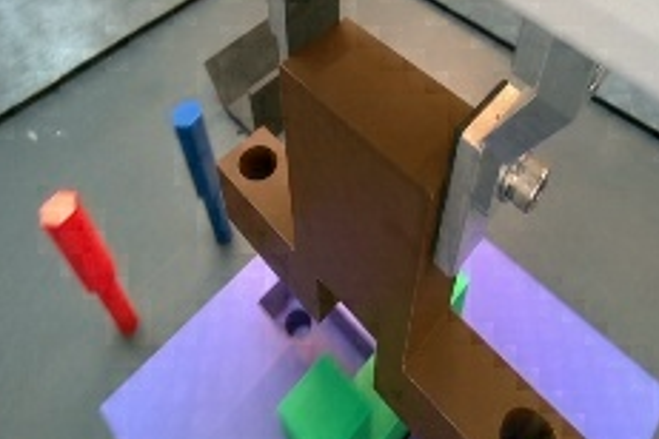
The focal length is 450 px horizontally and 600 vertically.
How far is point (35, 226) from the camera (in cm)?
40.0
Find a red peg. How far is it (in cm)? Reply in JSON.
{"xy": [64, 218], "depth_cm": 26.4}
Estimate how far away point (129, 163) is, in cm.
43.3
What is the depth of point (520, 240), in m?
0.367
